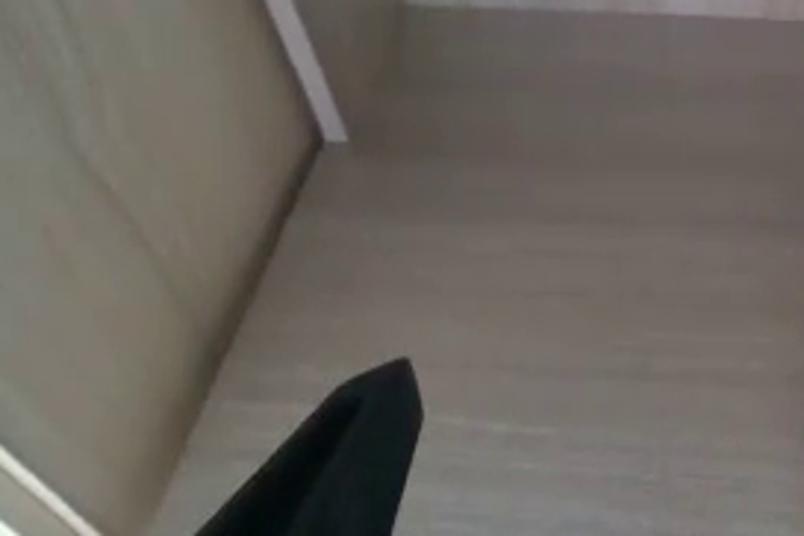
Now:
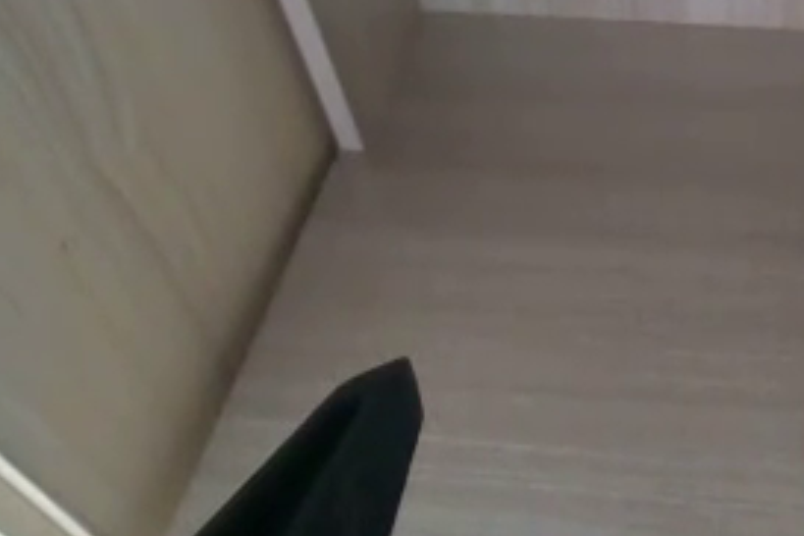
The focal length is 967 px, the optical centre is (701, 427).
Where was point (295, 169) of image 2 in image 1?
[281, 160]
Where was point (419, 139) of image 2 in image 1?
[403, 130]
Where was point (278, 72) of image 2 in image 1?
[262, 63]
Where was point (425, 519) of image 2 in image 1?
[408, 498]
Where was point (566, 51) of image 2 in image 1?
[548, 43]
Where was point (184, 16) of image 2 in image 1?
[167, 7]
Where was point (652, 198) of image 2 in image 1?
[632, 185]
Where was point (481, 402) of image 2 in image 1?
[463, 384]
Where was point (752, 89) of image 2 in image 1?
[731, 78]
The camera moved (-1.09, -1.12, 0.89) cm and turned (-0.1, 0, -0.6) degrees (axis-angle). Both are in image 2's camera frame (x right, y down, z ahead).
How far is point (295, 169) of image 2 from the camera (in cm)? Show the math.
Match in image 1: (281, 160)
Lens distortion: small
Without the rotation = (281, 160) rotated by (0.1, 0, 0.6) degrees = (284, 154)
Shift in y = 154 - 169 = -15 px
Pixels from centre = 154 - 427 = -273 px
Depth = (focal length * move down - pixels from centre * move ahead) / shift = (967 * (-1.12) - (-273) * 0.89) / (-15) = (-1083.04 - (-242.97)) / (-15) = -840.07 / (-15) = 56.0 cm
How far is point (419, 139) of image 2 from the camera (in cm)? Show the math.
Match in image 1: (403, 130)
Lens distortion: small
Without the rotation = (403, 130) rotated by (0.1, 0, 0.6) degrees = (406, 125)
Shift in y = 125 - 139 = -14 px
Pixels from centre = 125 - 427 = -302 px
Depth = (focal length * move down - pixels from centre * move ahead) / shift = (967 * (-1.12) - (-302) * 0.89) / (-14) = (-1083.04 - (-268.78)) / (-14) = -814.26 / (-14) = 58.2 cm
